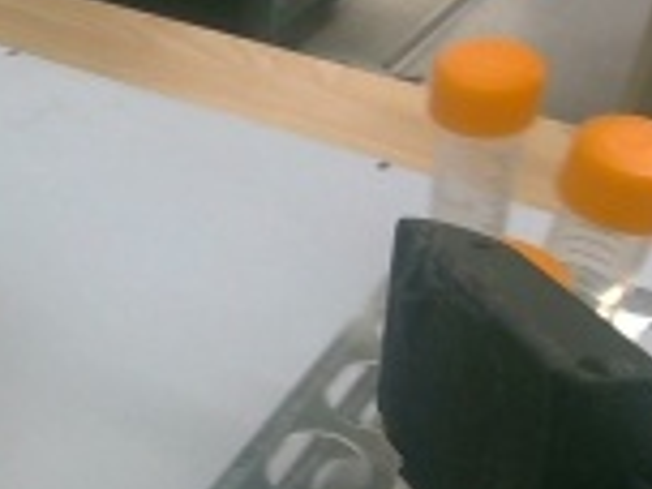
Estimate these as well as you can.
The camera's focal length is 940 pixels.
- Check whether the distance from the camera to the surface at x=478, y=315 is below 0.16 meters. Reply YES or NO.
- YES
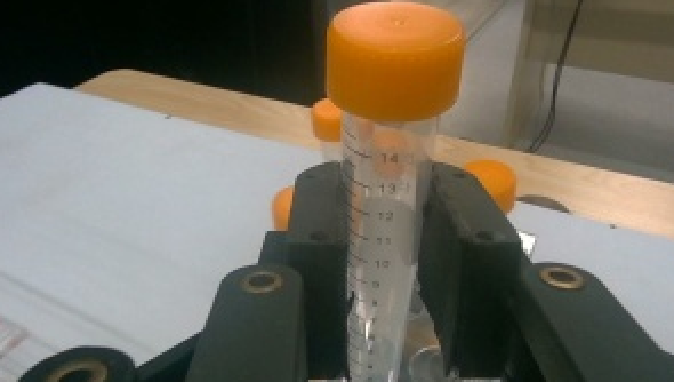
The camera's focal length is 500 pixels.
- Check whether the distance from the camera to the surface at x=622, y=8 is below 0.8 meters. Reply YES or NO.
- NO
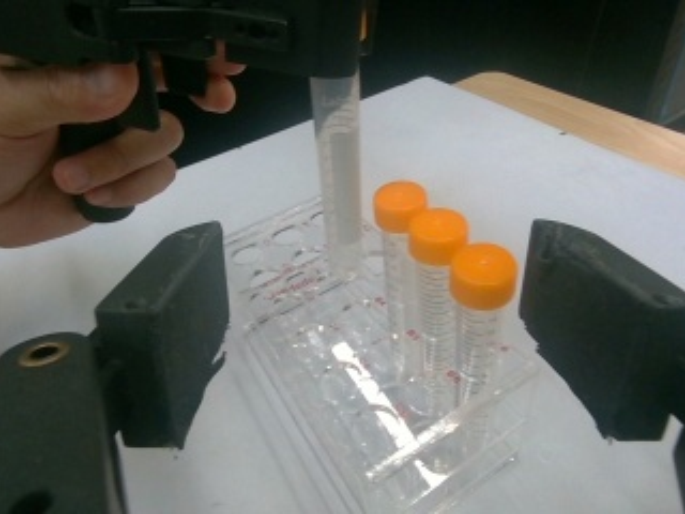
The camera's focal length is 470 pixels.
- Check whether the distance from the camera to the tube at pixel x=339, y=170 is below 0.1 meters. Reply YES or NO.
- NO
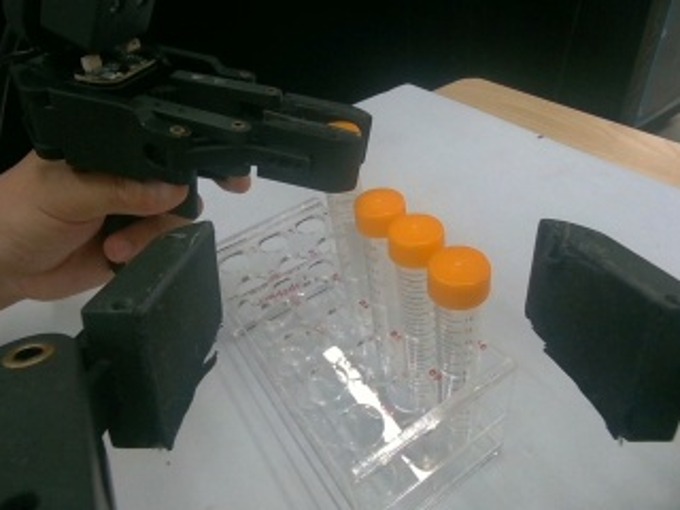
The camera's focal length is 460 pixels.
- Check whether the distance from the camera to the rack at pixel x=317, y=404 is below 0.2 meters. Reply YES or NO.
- NO
